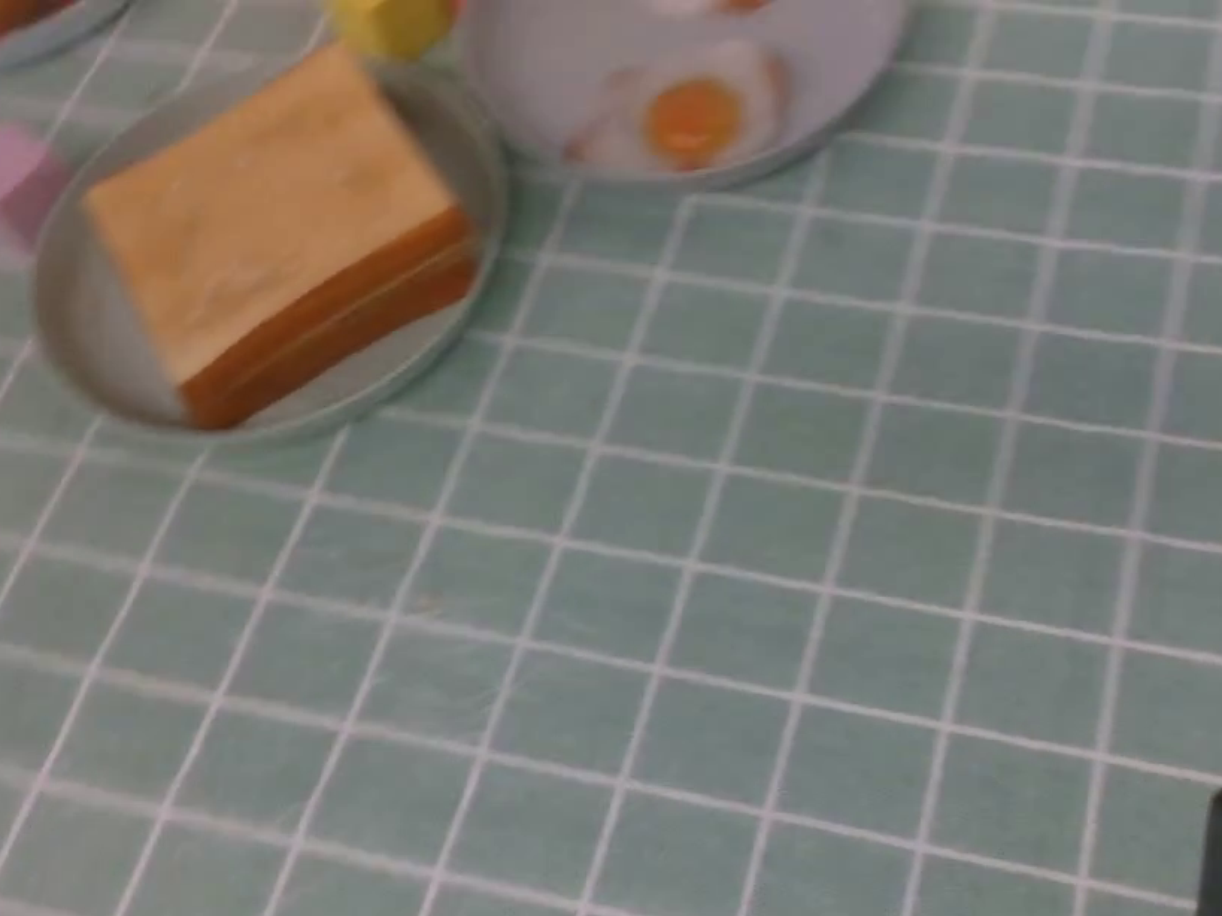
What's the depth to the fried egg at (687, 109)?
55.2 centimeters
